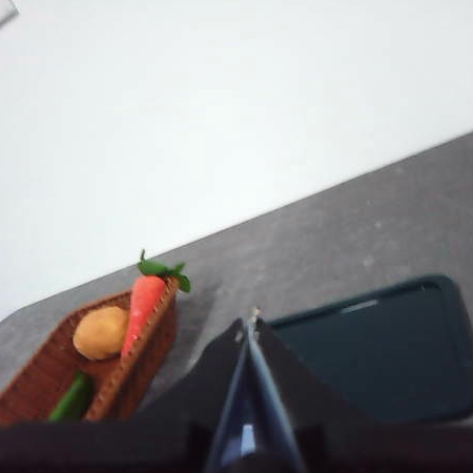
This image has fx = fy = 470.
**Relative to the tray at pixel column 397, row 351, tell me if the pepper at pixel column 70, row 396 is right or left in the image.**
Left.

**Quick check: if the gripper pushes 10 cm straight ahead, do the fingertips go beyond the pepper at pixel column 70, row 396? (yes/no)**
No.

